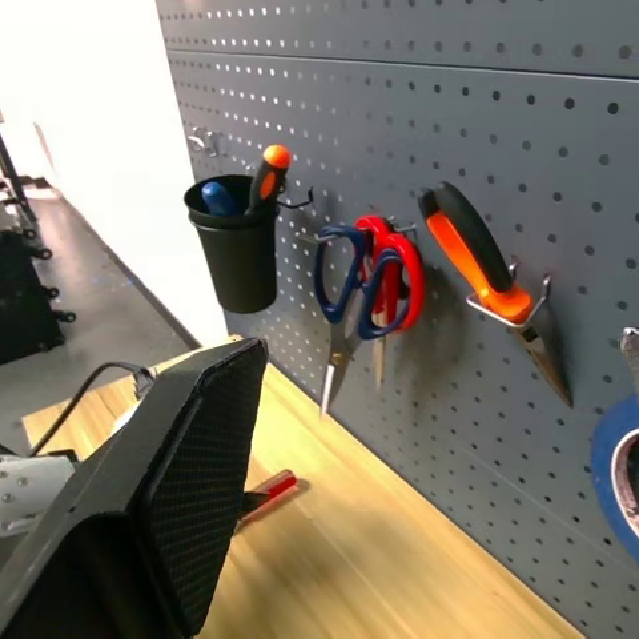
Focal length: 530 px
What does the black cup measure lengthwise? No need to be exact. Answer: 0.13 m
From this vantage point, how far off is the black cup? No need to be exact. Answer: 0.44 m
